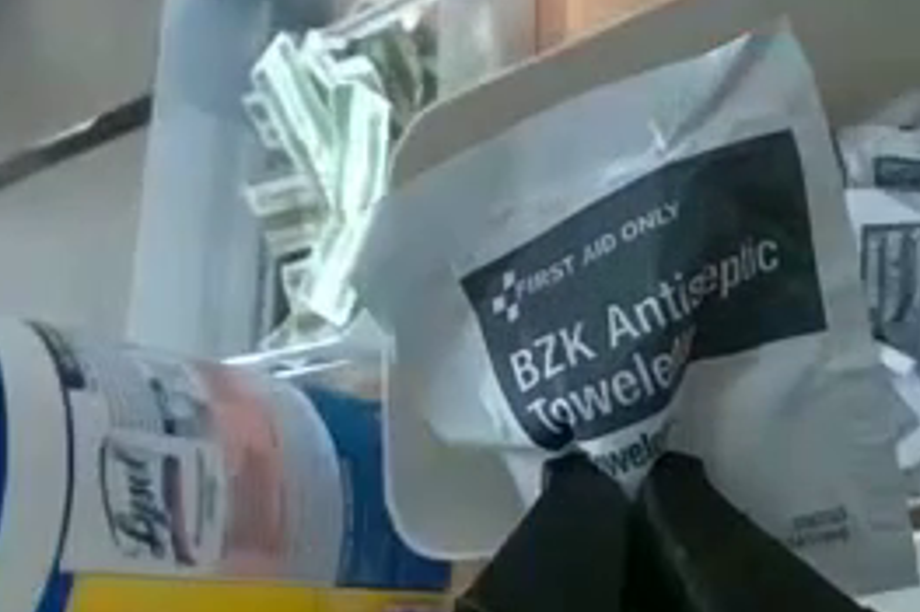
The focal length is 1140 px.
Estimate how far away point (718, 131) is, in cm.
10.5
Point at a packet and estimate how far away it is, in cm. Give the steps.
Pixel: (610, 274)
Edge pixels: (426, 418), (862, 300)
Apparent span = sqrt((862 - 426)^2 + (418 - 300)^2) = 452 px
Physical span ≈ 4.3 cm
Distance from the camera = focal length * physical span / apparent span = 1140 * 4.3 / 452 = 10.8 cm
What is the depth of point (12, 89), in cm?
274.6
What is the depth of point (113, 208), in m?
2.30
